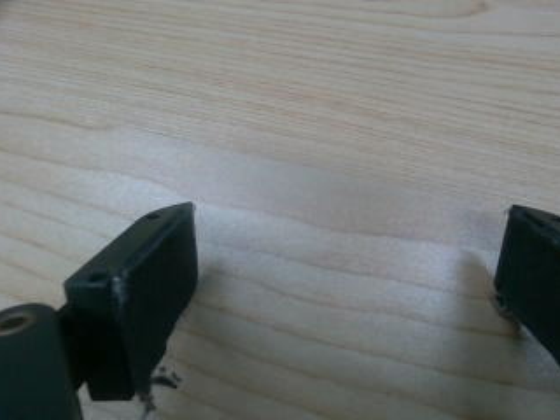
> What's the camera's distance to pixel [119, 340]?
2.5 inches
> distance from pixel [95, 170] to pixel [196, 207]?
1.4 inches
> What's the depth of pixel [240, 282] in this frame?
4.1 inches
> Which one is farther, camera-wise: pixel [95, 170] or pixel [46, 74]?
Pixel [46, 74]
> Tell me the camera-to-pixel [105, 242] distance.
4.4 inches
